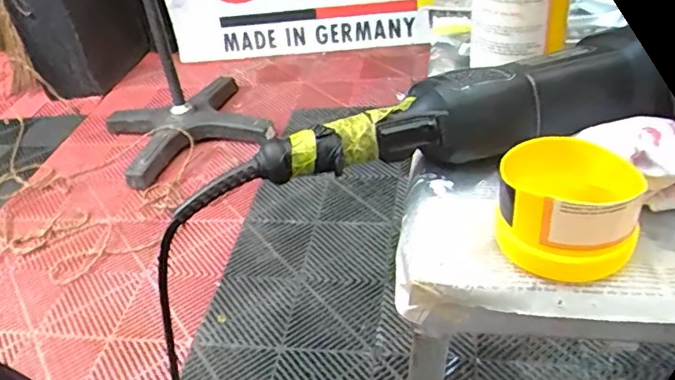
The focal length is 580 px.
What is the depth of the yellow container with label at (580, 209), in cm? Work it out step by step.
Opposite edges: (495, 209), (641, 209)
Actual size ≈ 9.5 cm
Apparent size = 641 − 495 = 146 px
Depth = focal length × actual size / apparent size = 580 × 9.5 / 146 = 37.7 cm
